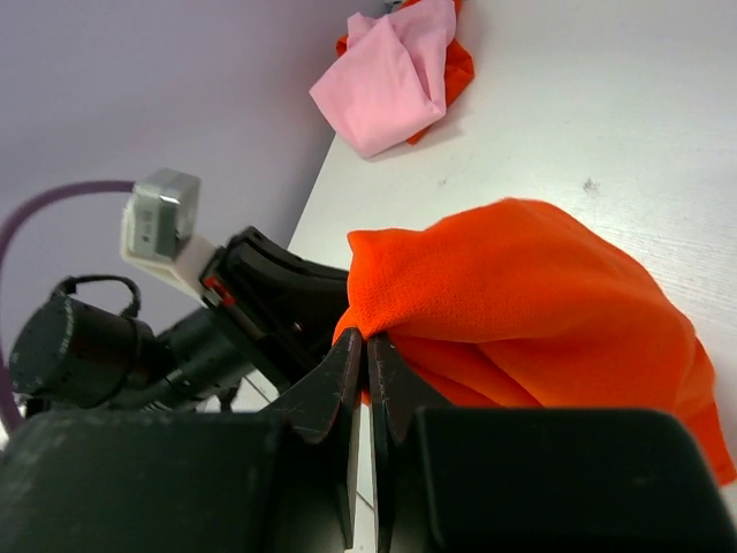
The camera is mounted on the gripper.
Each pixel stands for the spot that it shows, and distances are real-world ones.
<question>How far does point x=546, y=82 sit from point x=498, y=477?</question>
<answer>Approximately 60.8 cm.</answer>
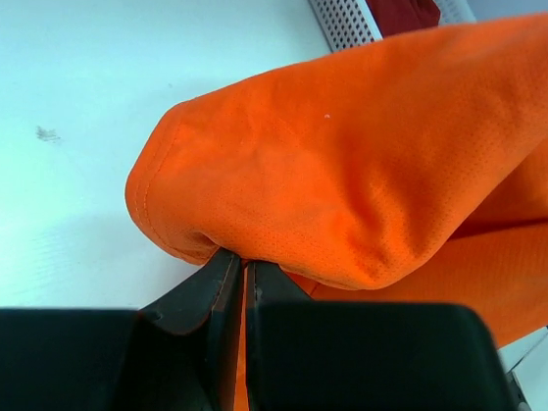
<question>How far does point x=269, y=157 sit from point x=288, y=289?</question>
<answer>Approximately 7.1 cm.</answer>
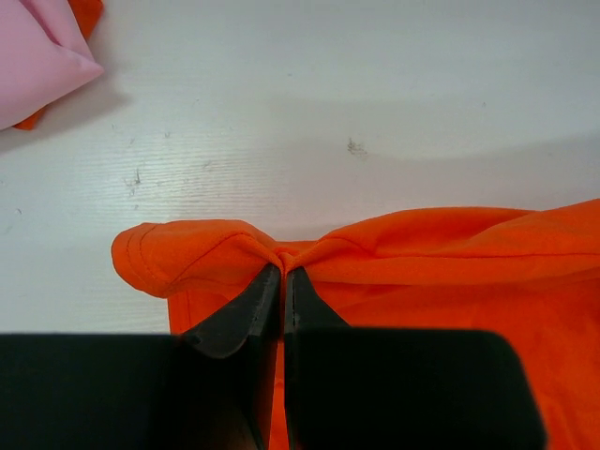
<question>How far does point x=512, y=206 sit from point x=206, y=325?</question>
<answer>Approximately 35.4 cm.</answer>
